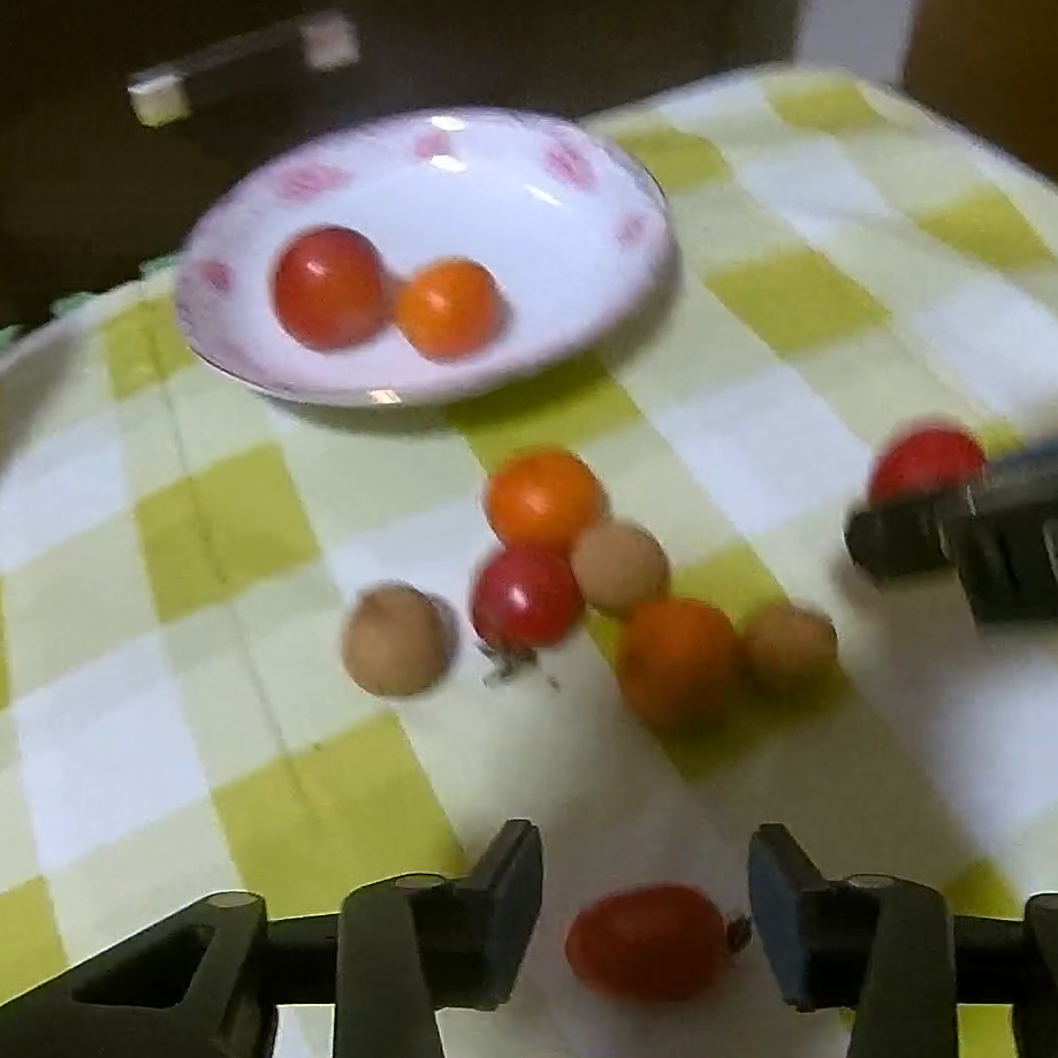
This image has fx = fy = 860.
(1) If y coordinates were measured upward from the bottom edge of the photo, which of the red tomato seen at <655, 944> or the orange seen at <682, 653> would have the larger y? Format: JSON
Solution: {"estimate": "the orange"}
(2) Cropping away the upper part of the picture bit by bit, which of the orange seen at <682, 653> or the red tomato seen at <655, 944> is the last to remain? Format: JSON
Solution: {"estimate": "the red tomato"}
